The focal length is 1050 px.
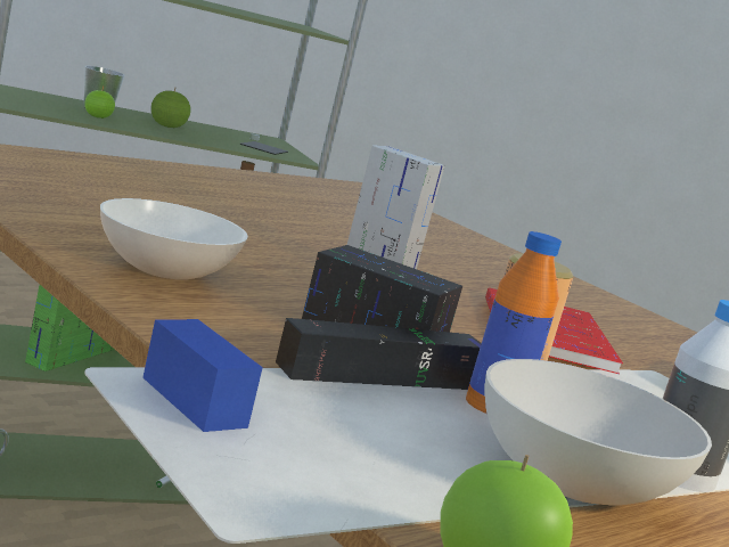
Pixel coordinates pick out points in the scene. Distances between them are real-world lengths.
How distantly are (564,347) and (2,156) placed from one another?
818mm

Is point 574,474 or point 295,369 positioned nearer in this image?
point 574,474

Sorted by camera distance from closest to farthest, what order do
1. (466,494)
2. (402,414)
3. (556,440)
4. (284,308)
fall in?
(466,494)
(556,440)
(402,414)
(284,308)

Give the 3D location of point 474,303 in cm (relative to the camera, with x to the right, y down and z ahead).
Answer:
(13.9, 3.8, 133.0)

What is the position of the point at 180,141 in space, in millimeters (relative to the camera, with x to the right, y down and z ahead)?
(-375, -268, 2142)

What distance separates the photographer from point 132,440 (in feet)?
8.675

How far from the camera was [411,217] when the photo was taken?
121.5 cm

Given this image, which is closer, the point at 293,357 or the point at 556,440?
the point at 556,440

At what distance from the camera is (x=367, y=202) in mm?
1250

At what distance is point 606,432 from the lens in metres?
0.908

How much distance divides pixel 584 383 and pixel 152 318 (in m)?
0.399

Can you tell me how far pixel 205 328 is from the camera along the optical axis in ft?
2.720

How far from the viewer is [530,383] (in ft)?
2.989

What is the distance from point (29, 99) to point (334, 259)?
4.403 feet

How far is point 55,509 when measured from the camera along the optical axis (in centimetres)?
225.8

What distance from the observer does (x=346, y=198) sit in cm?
180.4

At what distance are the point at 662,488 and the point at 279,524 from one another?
298mm
